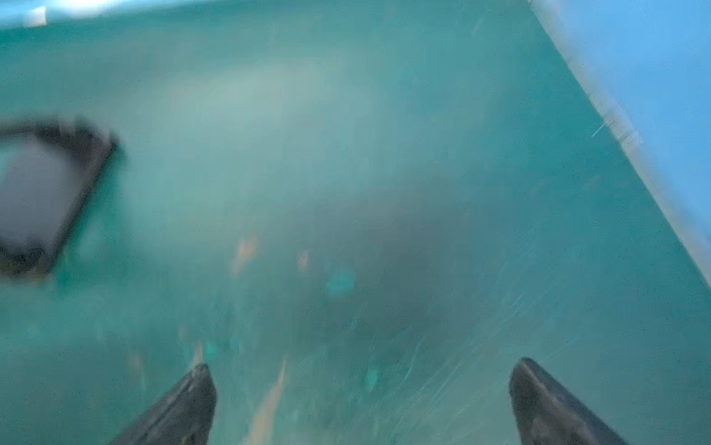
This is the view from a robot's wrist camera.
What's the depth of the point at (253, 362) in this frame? Its depth is about 18.0 cm.
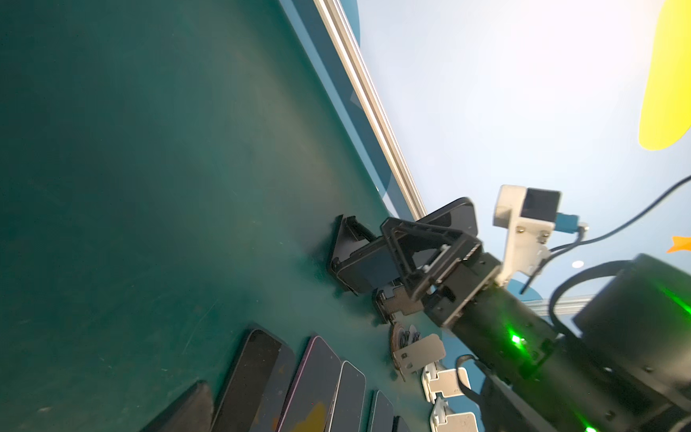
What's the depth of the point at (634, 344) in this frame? Its depth is about 13.9 cm.
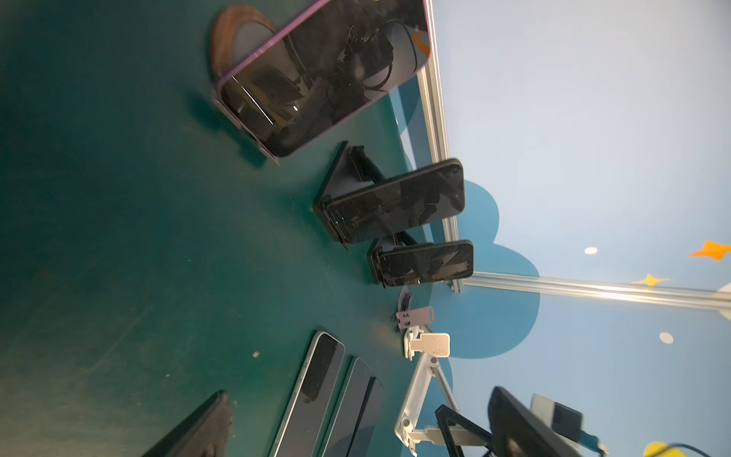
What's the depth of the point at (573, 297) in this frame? Its depth is about 74.0 cm.
